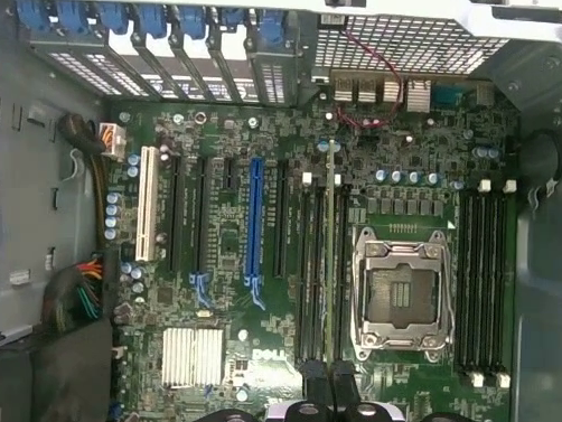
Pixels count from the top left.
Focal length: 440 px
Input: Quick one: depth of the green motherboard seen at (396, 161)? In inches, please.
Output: 13.5 inches
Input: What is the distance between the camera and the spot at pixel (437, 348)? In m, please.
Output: 0.333 meters
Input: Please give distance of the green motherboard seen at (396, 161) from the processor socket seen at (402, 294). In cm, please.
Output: 10.4 centimeters
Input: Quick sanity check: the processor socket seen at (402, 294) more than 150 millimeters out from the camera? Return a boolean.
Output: True
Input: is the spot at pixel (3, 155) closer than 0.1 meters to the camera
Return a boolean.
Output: False
